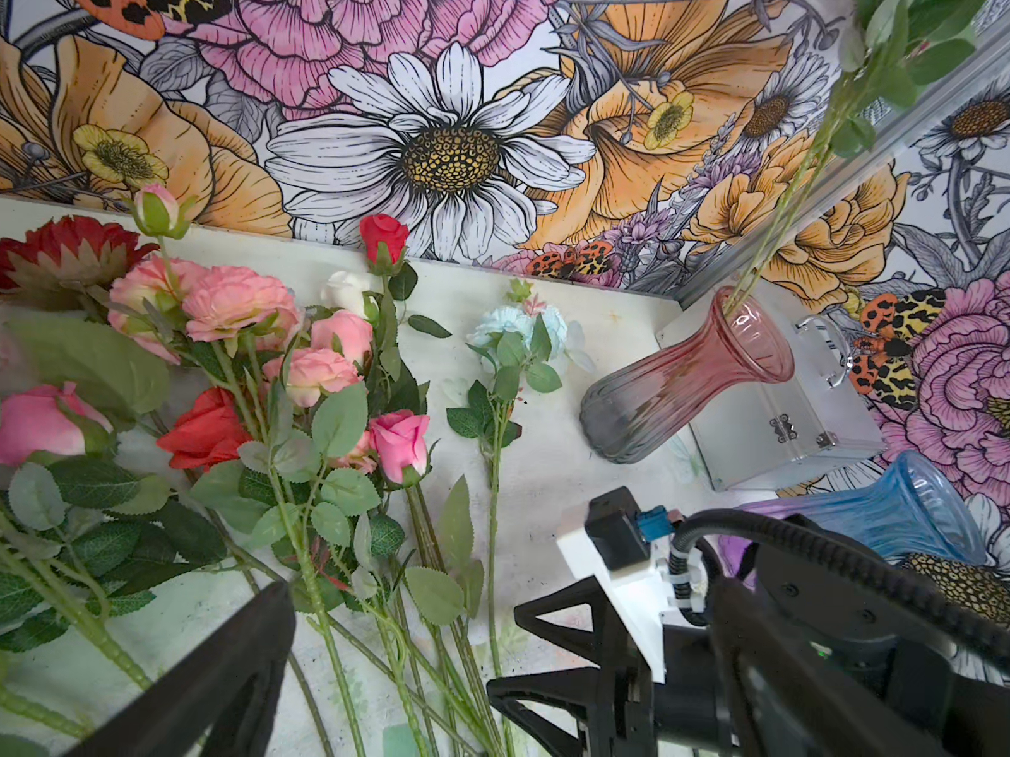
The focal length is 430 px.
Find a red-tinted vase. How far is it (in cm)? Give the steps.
Position in the image: (649, 398)
Edge pixels: (597, 452), (771, 321)
Size in pixels = sqrt((771 - 597)**2 + (452 - 321)**2) = 218 px
Physical size ~ 22.8 cm
Distance = focal length * physical size / size in pixels = 430 * 22.8 / 218 = 45.0 cm
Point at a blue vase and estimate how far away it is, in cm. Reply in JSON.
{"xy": [906, 513], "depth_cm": 39.3}
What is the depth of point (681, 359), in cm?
43.4
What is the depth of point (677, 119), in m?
0.499
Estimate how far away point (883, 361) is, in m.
0.617
